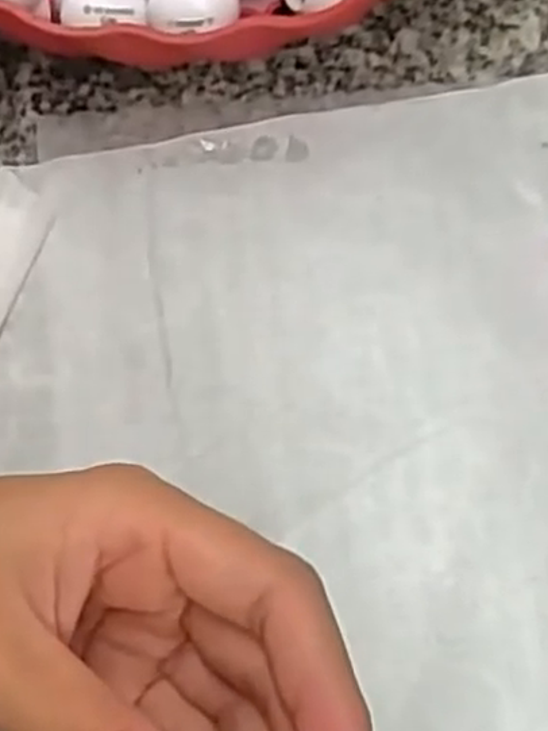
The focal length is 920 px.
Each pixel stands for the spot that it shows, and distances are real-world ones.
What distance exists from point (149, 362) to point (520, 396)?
0.103m

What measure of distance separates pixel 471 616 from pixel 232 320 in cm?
10.2

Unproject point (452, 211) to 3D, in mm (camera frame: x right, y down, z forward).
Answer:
(50, -44, 279)

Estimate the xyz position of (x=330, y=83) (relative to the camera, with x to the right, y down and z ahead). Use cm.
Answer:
(1.6, -8.5, 29.1)

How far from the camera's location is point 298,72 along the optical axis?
0.954ft

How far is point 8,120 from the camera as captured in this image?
27.8 cm

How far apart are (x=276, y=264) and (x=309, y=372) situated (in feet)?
0.107

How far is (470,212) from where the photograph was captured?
0.280m

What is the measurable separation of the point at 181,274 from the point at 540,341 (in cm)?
10.2

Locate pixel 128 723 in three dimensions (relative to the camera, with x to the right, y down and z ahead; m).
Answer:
(-0.025, 0.062, 0.154)

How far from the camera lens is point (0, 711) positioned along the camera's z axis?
0.511 feet

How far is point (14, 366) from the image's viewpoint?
25.5cm

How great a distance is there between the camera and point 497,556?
0.250 metres

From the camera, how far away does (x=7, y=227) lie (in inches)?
10.24

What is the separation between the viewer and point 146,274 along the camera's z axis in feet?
0.868

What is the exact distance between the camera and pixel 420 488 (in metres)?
0.253

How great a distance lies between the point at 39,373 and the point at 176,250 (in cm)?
5.2

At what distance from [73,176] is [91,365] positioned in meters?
0.057
